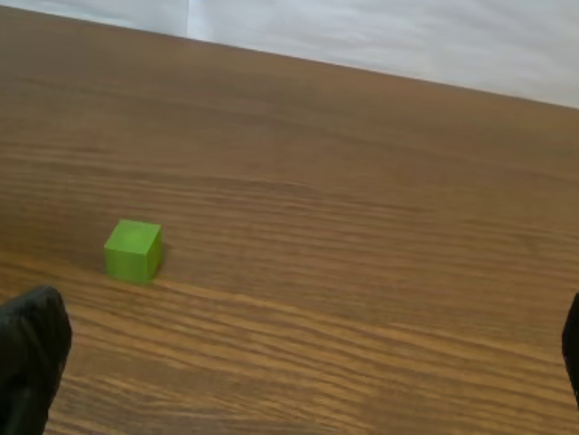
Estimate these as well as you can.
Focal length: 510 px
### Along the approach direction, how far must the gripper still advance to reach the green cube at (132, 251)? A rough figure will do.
17 centimeters

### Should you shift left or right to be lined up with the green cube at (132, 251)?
Left

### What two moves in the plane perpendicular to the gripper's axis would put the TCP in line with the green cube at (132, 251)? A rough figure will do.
11 centimeters to the left, 12 centimeters down

